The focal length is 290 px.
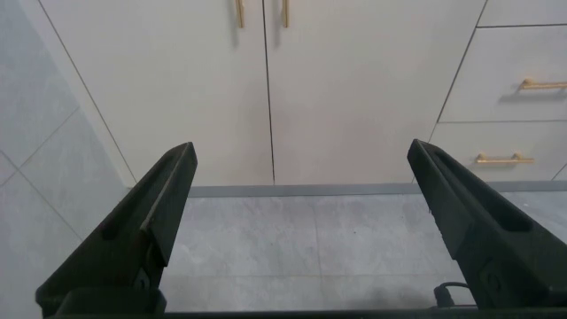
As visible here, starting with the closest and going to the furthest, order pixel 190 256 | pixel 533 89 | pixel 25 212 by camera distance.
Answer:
pixel 25 212 → pixel 533 89 → pixel 190 256

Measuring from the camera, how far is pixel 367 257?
0.810 metres

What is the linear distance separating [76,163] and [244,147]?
0.386 metres

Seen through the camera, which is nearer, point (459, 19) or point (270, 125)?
point (459, 19)

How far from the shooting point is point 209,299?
73.9 cm

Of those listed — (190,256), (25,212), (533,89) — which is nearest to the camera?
(25,212)

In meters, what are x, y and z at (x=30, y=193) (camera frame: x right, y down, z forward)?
(-0.466, 0.056, 0.530)

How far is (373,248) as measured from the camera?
0.829 meters

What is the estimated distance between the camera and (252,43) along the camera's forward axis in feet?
1.840

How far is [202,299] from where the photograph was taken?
29.04 inches

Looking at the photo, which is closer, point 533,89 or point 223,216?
point 533,89

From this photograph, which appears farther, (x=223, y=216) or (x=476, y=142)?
(x=223, y=216)

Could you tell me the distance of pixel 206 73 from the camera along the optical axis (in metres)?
0.603

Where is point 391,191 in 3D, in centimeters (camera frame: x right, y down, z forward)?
(36.5, 9.5, 95.6)

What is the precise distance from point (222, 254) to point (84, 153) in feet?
1.439

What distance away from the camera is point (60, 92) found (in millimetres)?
602

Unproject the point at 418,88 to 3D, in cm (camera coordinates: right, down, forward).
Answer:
(30.4, -16.6, 63.2)

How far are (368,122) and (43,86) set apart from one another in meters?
0.693

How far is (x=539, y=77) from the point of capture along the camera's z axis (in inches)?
24.60

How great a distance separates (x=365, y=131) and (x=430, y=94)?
164 millimetres

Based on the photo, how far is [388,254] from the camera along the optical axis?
812mm

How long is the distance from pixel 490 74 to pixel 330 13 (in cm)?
38.2

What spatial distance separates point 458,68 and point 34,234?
90.5 cm
